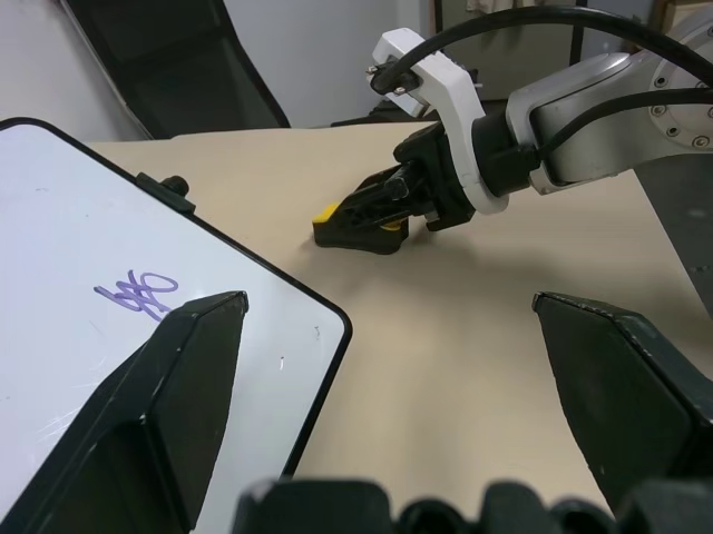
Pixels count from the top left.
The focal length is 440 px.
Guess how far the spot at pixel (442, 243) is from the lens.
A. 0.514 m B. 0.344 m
B.
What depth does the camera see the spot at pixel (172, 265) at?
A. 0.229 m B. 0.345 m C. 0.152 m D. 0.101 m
A.
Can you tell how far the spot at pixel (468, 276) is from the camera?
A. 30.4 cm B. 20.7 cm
A.
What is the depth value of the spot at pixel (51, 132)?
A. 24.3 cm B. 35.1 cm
A.
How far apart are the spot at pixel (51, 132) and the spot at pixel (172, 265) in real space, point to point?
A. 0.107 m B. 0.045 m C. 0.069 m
A.
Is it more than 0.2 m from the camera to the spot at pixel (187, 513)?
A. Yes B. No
B.
